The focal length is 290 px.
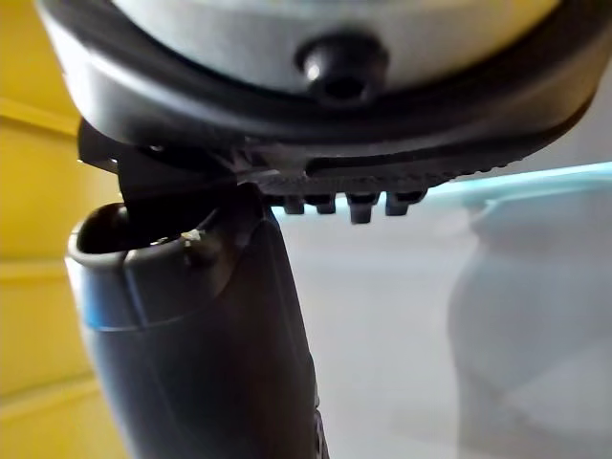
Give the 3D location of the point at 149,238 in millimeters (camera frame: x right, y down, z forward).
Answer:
(-40, 1, 72)

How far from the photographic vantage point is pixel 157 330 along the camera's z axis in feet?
0.198

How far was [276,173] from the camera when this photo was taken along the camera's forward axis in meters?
0.073

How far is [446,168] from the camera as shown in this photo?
0.070 m

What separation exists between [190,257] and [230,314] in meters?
0.017

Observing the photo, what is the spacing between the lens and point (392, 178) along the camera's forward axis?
0.077 meters

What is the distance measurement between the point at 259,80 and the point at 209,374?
63 mm

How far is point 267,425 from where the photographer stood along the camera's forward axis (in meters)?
0.074

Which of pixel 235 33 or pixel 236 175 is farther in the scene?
pixel 236 175

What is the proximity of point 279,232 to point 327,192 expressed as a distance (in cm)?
2.0

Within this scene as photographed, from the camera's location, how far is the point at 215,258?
0.197 ft

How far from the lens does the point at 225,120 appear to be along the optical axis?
5.6cm

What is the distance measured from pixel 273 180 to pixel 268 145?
1.6 centimetres

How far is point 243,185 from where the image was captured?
0.073 meters

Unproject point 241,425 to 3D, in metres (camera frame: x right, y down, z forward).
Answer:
(-0.017, 0.047, 0.071)

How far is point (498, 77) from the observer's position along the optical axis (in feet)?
0.174

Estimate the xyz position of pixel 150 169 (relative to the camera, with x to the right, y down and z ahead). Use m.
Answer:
(-0.037, -0.015, 0.067)

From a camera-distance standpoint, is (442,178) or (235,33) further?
(442,178)

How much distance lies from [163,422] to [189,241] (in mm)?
44
